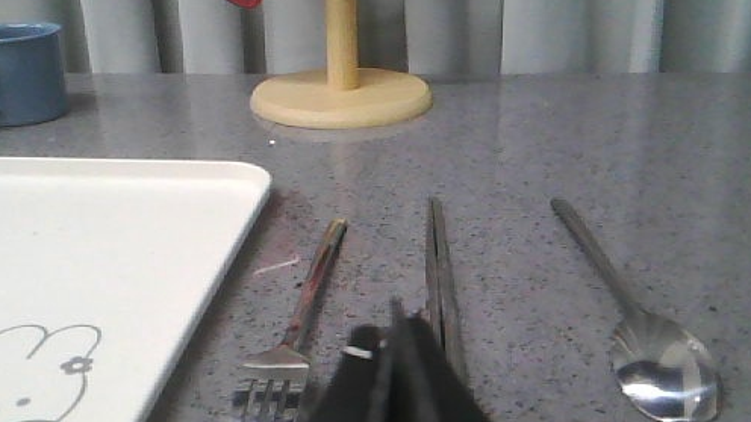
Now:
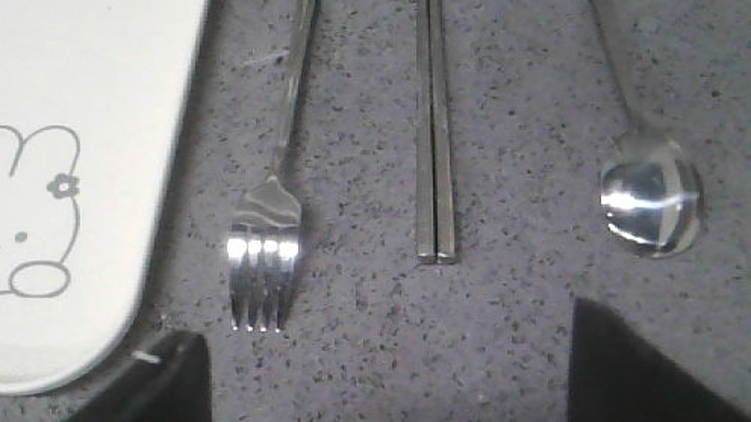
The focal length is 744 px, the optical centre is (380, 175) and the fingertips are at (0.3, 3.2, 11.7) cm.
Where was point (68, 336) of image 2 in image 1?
out of view
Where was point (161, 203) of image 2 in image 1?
[167, 375]
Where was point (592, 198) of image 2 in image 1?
[607, 380]
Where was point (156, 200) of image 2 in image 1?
[163, 373]
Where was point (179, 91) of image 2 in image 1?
[201, 300]
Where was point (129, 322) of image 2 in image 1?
out of view
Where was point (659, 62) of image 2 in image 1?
[654, 288]
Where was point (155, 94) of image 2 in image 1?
[180, 305]
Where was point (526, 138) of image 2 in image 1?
[534, 336]
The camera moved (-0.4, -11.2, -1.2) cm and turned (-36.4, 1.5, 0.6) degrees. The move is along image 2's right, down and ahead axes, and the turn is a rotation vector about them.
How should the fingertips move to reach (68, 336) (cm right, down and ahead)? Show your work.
Same point in image 1: out of view, so can't triangulate
Estimated depth ≈ 24.9 cm
Right of the camera ≈ -10.3 cm
Down from the camera ≈ 5.3 cm
Offset = (right, down, depth) - fingertips = (-10.3, 5.3, 24.9) - (0.3, 3.2, 11.7) = (-10.6, 2.1, 13.2) cm
Is that point where the fingertips would close? no
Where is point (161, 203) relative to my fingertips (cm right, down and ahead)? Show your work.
Same point in image 1: (167, 375)
Lens distortion: small
With the camera's turn undone = (167, 375) rotated by (36.4, -1.5, -0.6) degrees = (137, -114)
Shift in y = -114 - 203 = -317 px
Pixels from centre = -114 - 175 = -289 px
Depth = (focal length * move down - pixels from centre * move ahead) / shift = (744 * (-11.2) - (-289) * (-1.2)) / (-317) = (-8332.8 - 346.8) / (-317) = -8679.6 / (-317) = 27.4 cm
Right of the camera = (x - centre x) * depth / focal length = (161 - 380) * 27.4 / 744 = -8.1 cm
Down from the camera = (y - centre y) * depth / focal length = (203 - 175) * 27.4 / 744 = 1.0 cm
Offset = (right, down, depth) - fingertips = (-8.1, 1.0, 27.4) - (0.3, 3.2, 11.7) = (-8.4, -2.2, 15.7) cm
Is that point where the fingertips would close? no
